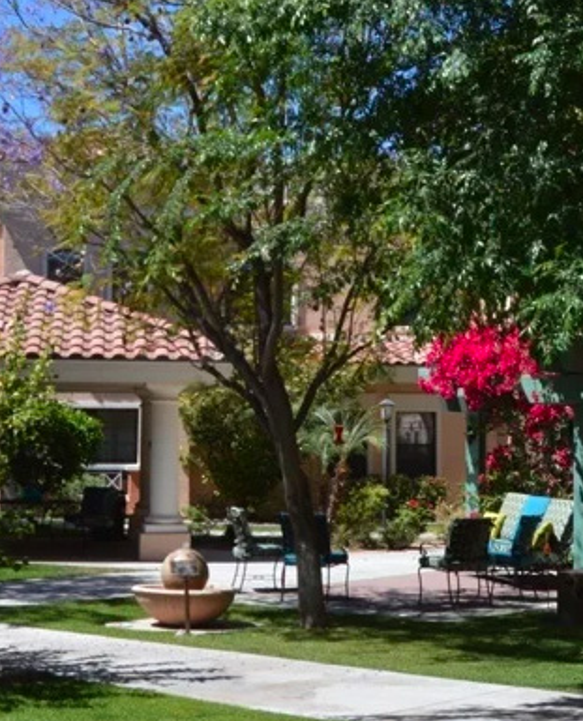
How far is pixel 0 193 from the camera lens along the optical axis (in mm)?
18550

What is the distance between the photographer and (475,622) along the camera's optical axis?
17285mm

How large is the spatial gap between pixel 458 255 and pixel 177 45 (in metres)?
6.23

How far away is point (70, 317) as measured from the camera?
25190mm

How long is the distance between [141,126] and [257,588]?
721 centimetres

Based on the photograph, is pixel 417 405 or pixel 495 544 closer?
pixel 495 544

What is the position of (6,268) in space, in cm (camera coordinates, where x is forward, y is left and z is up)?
(3612, 601, 194)

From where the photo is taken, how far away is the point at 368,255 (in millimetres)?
15696

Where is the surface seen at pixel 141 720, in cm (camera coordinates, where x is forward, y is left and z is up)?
(1074, 94, -225)

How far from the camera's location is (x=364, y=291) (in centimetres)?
1571

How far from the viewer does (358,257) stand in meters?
16.2

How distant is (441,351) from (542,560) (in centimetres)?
274

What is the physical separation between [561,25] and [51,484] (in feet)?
67.3

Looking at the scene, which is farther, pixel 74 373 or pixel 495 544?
pixel 74 373

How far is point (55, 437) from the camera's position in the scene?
28.6 meters

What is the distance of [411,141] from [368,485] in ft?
62.3

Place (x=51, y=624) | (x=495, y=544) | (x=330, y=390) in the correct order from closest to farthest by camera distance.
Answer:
(x=51, y=624)
(x=495, y=544)
(x=330, y=390)

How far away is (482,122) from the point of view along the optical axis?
1041 cm

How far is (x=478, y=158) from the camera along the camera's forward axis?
10.0 meters

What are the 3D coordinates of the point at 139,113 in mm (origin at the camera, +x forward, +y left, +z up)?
(15626, 1388, 2263)

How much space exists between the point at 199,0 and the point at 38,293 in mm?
14661

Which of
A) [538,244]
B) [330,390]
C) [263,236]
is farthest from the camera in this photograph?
[330,390]

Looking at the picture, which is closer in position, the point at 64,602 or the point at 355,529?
the point at 64,602
